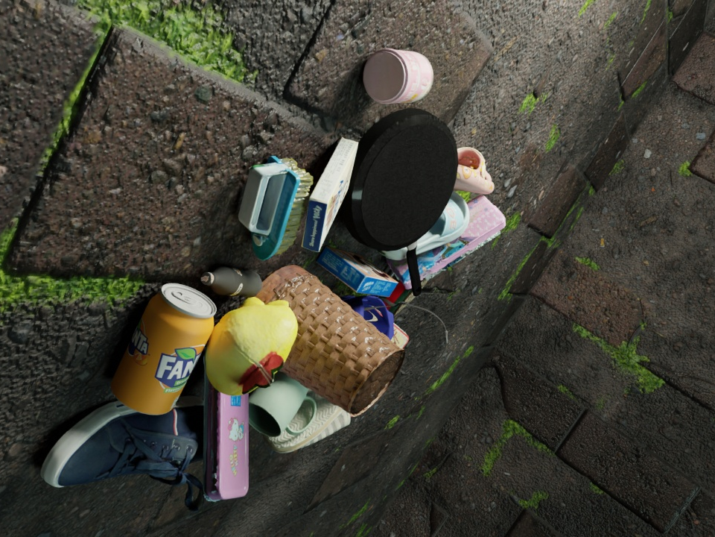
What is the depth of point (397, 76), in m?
0.855
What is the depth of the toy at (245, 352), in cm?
86.2
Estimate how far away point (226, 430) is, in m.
0.931
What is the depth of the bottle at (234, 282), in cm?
87.3
